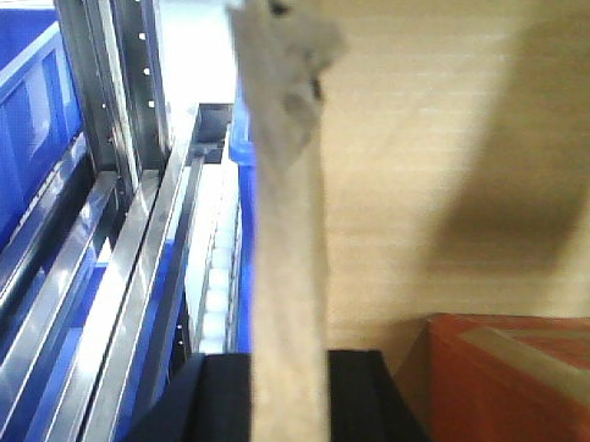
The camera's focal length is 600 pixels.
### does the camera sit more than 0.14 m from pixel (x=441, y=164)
Yes.

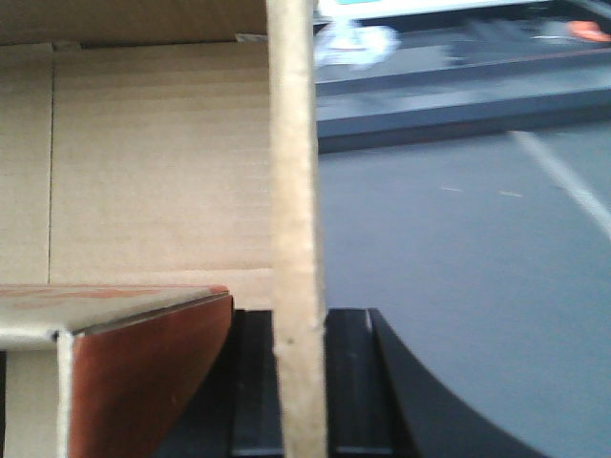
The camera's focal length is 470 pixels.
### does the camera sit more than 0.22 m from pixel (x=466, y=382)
Yes.

